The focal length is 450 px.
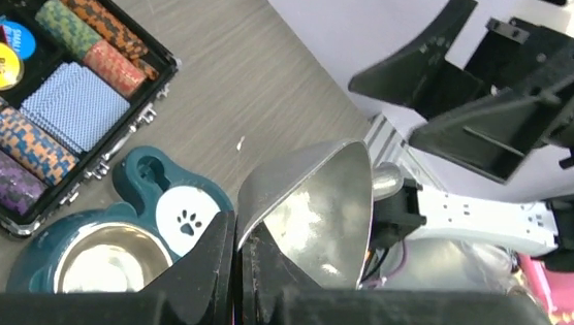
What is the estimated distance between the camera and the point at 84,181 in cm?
47.4

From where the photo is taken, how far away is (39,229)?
1.377ft

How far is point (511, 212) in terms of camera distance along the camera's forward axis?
0.607 m

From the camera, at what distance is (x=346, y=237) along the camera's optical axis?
0.220m

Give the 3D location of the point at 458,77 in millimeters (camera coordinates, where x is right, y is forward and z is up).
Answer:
(138, 377, 69)

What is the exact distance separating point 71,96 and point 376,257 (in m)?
0.489

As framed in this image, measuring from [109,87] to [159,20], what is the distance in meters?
0.172

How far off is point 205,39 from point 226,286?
0.644 meters

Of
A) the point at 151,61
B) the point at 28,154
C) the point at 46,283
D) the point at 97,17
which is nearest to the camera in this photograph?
the point at 46,283

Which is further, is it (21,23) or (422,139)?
(21,23)

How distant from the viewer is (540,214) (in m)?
0.616

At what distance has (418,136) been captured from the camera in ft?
0.968

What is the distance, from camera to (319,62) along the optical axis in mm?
867

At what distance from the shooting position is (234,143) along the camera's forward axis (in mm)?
637

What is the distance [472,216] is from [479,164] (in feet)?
0.960

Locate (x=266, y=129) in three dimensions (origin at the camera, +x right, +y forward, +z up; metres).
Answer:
(-0.033, 0.689, 0.051)

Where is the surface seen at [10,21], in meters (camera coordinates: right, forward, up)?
(-0.312, 0.474, 0.160)

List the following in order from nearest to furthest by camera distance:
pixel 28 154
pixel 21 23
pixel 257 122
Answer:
pixel 28 154, pixel 21 23, pixel 257 122

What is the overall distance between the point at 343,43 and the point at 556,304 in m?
0.702

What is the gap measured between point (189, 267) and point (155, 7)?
2.065 feet

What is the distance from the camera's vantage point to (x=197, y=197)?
21.10 inches

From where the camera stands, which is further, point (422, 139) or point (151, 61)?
point (151, 61)

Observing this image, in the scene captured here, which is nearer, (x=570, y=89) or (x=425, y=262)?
(x=570, y=89)
